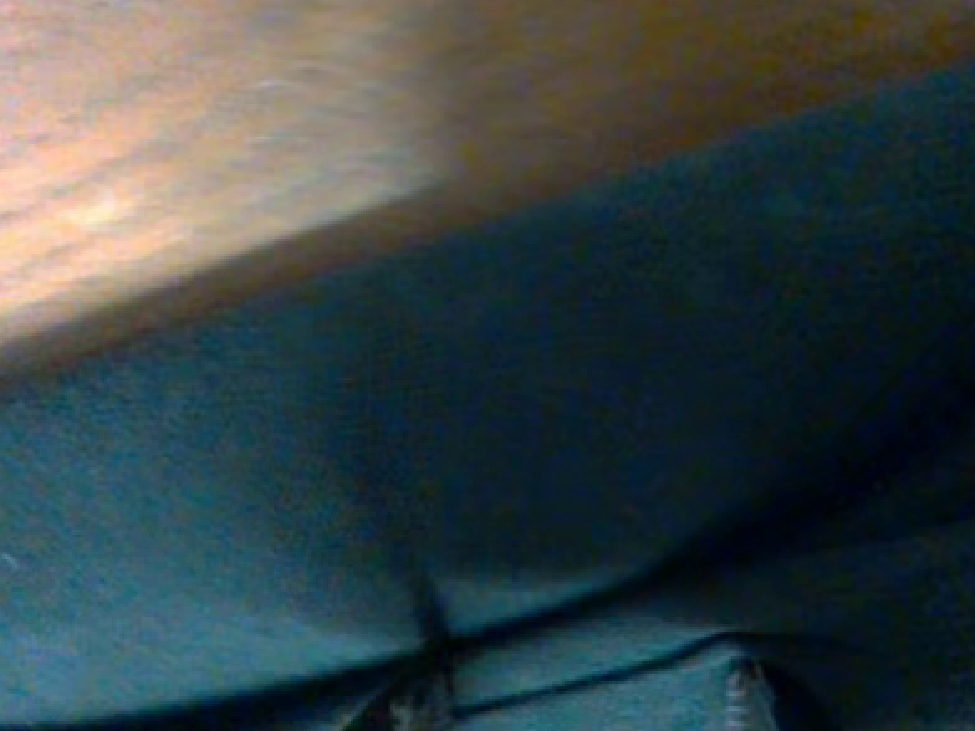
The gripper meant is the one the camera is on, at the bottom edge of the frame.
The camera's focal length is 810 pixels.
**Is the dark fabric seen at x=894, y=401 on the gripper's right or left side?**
My answer: right.

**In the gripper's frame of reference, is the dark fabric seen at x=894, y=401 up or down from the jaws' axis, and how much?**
Move the gripper 3.2 centimetres up.

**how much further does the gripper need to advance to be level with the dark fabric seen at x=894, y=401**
Roughly 2.1 centimetres.

